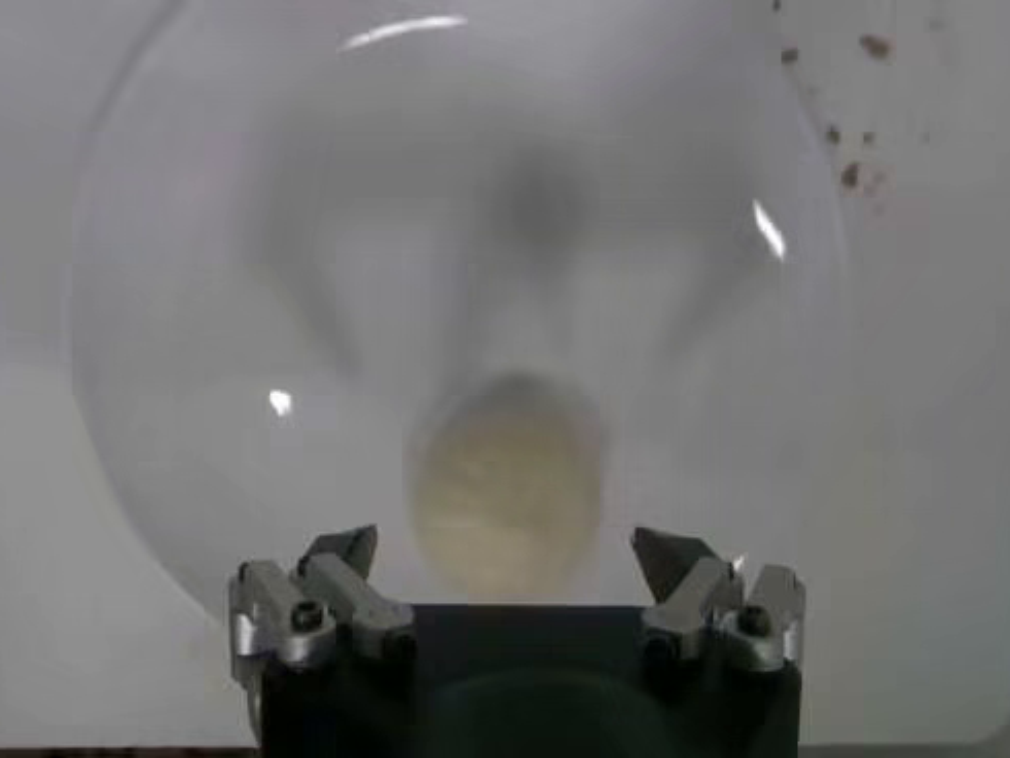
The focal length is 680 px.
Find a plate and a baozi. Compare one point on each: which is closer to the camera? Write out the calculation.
Plate: at (223, 291), depth ~ 27.4 cm
Baozi: at (508, 483), depth ~ 30.5 cm
Comparison: 27.4 < 30.5
Closer to the camera: plate
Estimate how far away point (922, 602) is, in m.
0.35
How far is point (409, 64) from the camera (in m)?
0.27
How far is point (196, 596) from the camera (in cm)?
29.3
